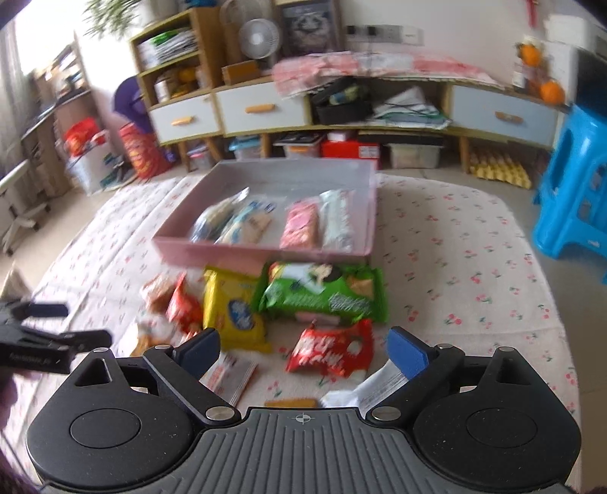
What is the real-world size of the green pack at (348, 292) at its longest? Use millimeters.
around 117 millimeters
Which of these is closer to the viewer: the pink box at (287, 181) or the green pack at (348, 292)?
the green pack
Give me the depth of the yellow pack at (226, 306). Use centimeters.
around 24.2 centimeters
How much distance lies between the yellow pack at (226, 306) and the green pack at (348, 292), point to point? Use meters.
around 0.107 meters
